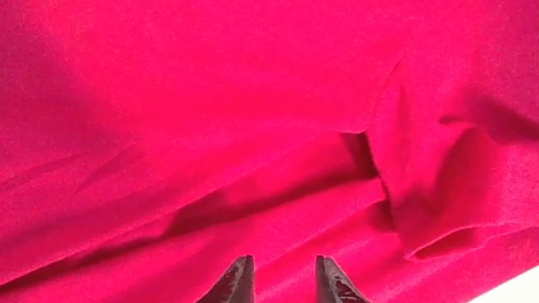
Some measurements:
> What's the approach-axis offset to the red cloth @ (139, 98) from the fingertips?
0.044 m
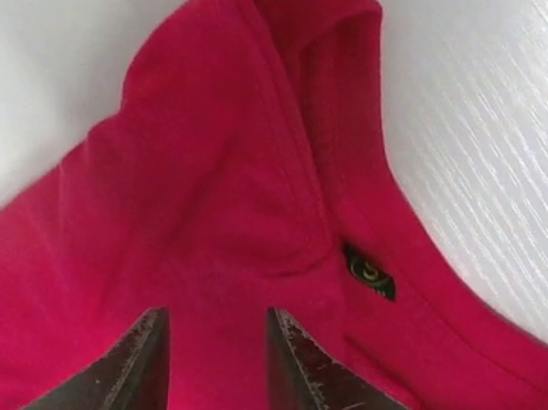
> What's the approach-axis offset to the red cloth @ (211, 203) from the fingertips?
0.061 m
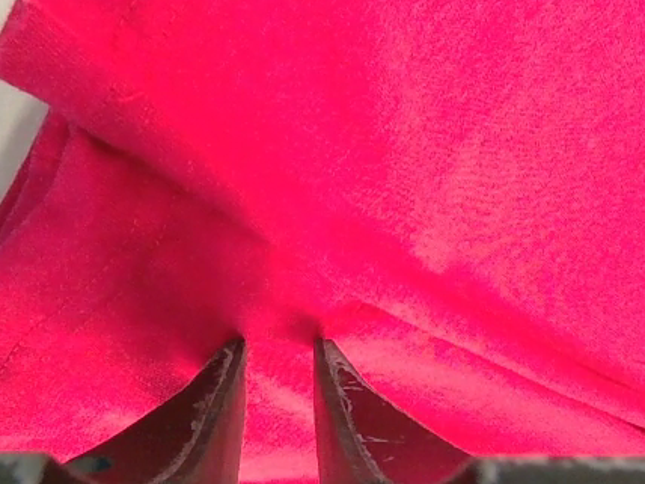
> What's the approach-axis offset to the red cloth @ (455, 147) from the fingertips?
0.027 m
